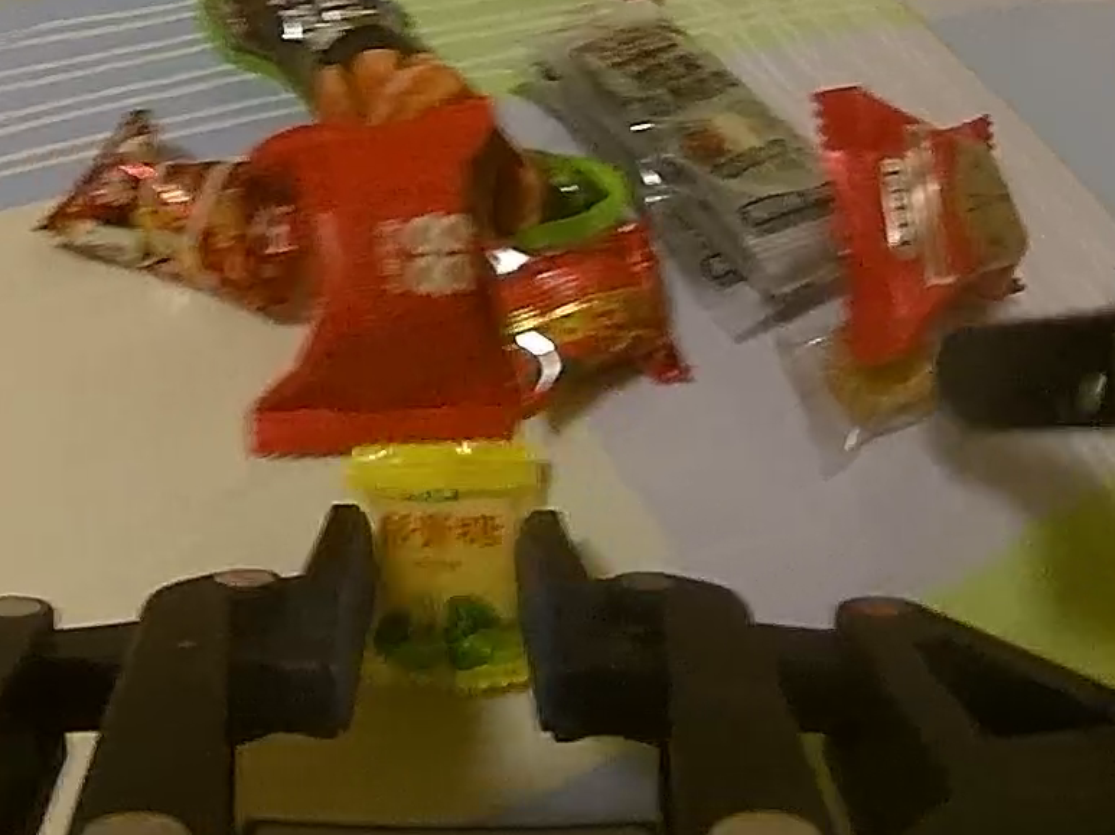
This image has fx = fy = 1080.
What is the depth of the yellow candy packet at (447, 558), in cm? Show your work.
Real size ≈ 3.2 cm
Edge pixels: (447, 443), (447, 684)
Size in the image = 684 - 443 = 241 px
Distance = focal length · real size / size in the image = 1080 · 3.2 / 241 = 14.3 cm
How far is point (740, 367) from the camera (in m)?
0.210
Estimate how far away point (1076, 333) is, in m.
0.150
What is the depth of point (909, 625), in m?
0.088
